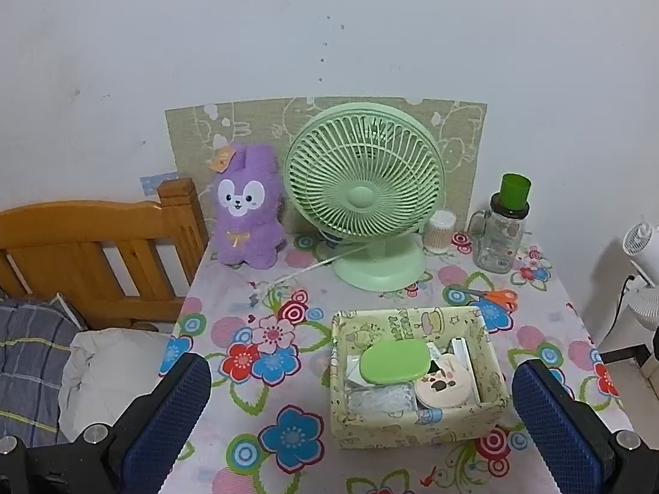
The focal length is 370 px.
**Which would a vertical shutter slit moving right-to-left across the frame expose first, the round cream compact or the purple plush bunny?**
The round cream compact

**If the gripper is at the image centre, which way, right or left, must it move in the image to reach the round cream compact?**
Right

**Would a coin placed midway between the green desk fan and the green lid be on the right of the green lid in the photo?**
No

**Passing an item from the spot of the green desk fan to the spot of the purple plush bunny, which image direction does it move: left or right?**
Left

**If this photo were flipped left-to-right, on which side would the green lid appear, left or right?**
Left

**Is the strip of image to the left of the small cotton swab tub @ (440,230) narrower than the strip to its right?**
No

